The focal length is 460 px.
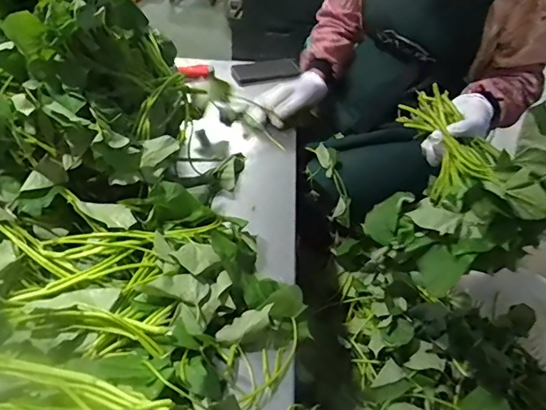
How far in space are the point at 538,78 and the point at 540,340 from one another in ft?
1.629

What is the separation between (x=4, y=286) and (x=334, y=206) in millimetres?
573

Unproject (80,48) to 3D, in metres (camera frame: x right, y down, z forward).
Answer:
(-0.261, -0.211, 0.611)

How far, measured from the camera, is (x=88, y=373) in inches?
17.19

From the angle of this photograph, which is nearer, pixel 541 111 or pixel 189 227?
pixel 541 111

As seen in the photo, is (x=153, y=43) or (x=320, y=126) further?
(x=320, y=126)

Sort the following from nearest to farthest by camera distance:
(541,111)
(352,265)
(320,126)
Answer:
(541,111)
(352,265)
(320,126)

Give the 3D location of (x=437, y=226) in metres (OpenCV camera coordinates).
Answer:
(0.207, 0.026, 0.592)

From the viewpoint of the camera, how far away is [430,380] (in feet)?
2.483

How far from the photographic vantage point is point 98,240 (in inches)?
22.99

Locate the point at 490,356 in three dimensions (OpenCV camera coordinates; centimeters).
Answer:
(38.3, 26.7, 83.6)

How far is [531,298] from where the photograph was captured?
0.948m

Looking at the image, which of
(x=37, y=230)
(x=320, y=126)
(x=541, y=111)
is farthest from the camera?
(x=320, y=126)

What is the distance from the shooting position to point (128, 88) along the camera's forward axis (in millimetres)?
661

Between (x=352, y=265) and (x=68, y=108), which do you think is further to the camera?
(x=352, y=265)

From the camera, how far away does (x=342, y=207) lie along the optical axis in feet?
2.852

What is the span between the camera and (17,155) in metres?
0.574

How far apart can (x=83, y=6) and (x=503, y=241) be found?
59.0cm

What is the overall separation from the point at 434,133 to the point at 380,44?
36.6 cm

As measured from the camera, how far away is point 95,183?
0.614 m

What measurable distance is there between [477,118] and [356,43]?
1.610ft

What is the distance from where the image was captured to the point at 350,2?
102.5 cm

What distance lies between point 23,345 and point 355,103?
785 millimetres
